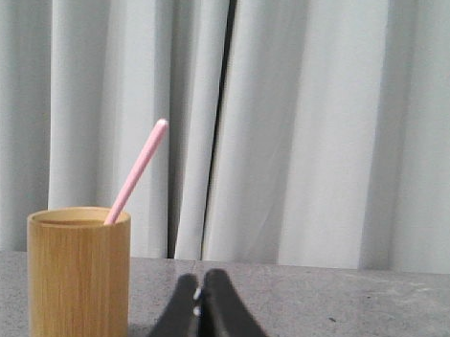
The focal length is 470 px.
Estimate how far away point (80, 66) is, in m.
0.71
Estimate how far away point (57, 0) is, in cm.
67.4
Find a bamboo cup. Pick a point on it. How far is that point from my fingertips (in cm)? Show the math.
Where the fingertips would meet: pixel (213, 307), depth: about 11.7 cm
Bamboo cup: pixel (77, 254), depth: about 35.8 cm
Forward = object depth - fingertip depth = 35.8 - 11.7 = 24.1 cm
Right of the fingertips: about -9.7 cm
Down from the fingertips: about 2.5 cm
Total distance = sqrt(forward^2 + right^2 + down^2) = sqrt(24.1^2 + (-9.7)^2 + 2.5^2) = 26.1 cm
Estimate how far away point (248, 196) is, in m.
0.72
